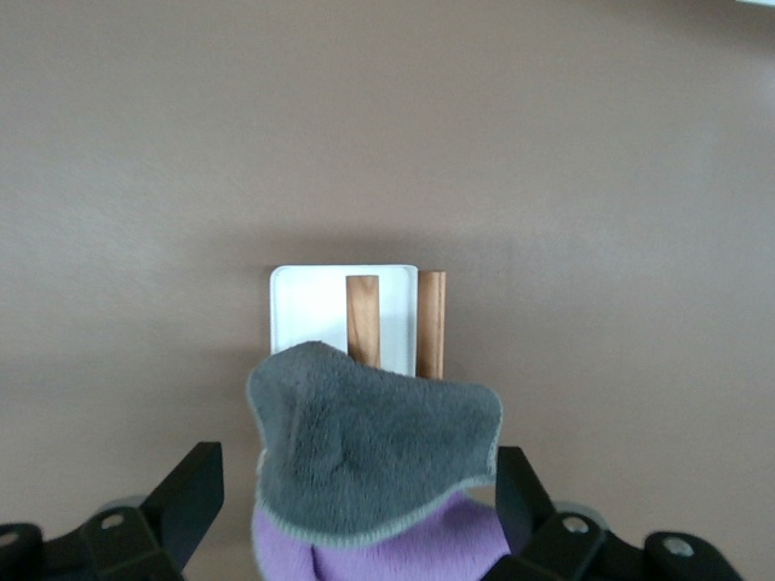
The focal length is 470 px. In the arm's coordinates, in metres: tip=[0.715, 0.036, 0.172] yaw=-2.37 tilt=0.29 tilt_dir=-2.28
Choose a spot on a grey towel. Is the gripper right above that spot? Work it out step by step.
Grey towel: pixel (369, 447)
Where the gripper would land: (352, 455)
Error right in the image ≈ 0.008 m
Error up in the image ≈ 0.001 m
Image right, in the arm's axes = (cos(yaw), sin(yaw)) = (cos(-2.37), sin(-2.37)) = (-0.717, -0.697)
Image up, in the arm's axes = (-sin(yaw), cos(yaw)) = (0.697, -0.717)
Move = error right × image right + error up × image up = 0.008 × (-0.717, -0.697) + 0.001 × (0.697, -0.717) = (-0.005, -0.006) m
Goal = tip + move = (0.715, 0.036) + (-0.005, -0.006) = (0.710, 0.030) m
Distance to move = √((-0.005)² + (-0.006)²) = 0.008 m
Lined up (within 0.02 m)? 0.008 < 0.02, so yes
